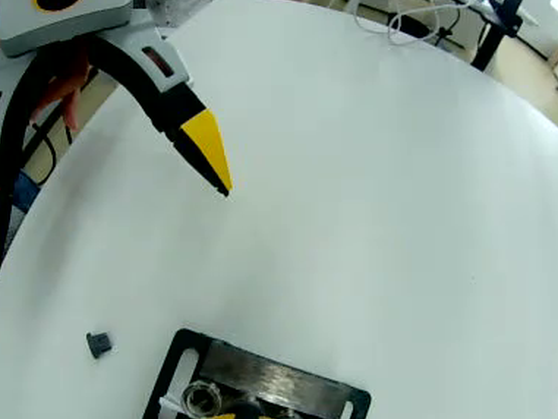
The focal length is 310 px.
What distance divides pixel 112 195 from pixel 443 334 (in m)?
0.291

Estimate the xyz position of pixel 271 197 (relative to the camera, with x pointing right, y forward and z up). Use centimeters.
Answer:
(-0.6, 24.6, 1.0)

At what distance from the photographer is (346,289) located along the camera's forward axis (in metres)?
0.215

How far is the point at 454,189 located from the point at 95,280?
0.329 meters

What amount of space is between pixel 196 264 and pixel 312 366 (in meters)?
0.108

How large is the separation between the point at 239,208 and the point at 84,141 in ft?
0.585

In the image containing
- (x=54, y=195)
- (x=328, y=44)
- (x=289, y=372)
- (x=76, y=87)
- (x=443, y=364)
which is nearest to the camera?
(x=289, y=372)

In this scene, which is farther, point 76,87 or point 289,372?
point 76,87

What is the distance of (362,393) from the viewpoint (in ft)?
0.567

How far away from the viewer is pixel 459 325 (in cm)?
20.9

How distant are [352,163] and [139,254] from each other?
7.59 inches

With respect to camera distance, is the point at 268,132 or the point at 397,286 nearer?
the point at 397,286

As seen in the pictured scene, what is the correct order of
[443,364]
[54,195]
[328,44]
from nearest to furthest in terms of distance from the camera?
1. [443,364]
2. [54,195]
3. [328,44]

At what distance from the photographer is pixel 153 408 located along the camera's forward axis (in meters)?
0.157

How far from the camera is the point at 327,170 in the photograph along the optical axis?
26.4 cm

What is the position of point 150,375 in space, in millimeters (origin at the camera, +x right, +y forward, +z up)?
(-84, 171, -108)

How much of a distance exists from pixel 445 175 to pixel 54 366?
38.4 cm

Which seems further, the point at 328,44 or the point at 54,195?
the point at 328,44

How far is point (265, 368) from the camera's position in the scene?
14.5 cm

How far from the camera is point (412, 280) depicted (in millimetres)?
223

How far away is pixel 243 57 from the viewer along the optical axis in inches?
13.36

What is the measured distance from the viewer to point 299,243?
0.748 feet

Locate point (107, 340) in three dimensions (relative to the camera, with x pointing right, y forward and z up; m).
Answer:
(-0.115, 0.172, -0.085)
